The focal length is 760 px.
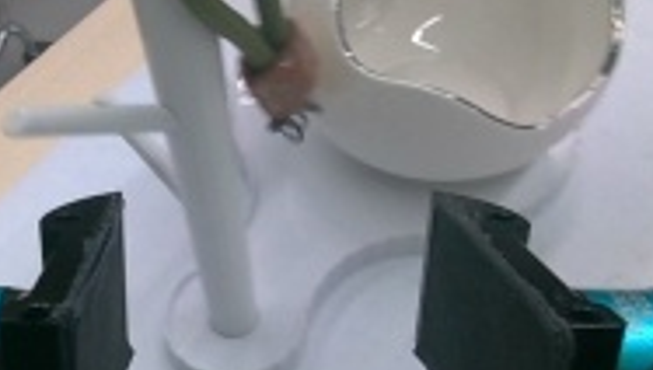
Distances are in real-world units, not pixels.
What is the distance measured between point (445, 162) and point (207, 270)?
0.347ft

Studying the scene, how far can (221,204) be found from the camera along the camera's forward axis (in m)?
0.239

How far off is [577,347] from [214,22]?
0.136 meters

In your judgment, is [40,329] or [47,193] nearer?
[40,329]

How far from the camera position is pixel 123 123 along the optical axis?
0.195 metres

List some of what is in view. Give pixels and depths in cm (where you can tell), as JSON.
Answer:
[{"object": "bowl", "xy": [466, 22], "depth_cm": 35.3}, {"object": "small brown pendant", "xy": [284, 89]}, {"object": "stand", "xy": [211, 211], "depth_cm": 24.0}]

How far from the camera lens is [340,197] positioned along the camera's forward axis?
34.1 cm

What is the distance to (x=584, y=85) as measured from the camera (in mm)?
314

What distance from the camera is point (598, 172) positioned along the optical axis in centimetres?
37.3

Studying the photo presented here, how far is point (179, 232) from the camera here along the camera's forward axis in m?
0.342

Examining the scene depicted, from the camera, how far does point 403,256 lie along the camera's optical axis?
33.8 cm

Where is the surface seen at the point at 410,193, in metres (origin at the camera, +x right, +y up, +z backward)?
(0.035, -0.004, -0.342)

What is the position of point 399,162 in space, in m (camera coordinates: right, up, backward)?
(0.028, 0.009, -0.316)

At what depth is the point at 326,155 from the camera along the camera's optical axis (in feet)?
1.170

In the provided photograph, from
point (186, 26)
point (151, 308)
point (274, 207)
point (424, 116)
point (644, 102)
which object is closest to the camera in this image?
point (186, 26)

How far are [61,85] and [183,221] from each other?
142 millimetres

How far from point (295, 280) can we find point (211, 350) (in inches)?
1.82

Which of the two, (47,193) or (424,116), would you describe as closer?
(424,116)
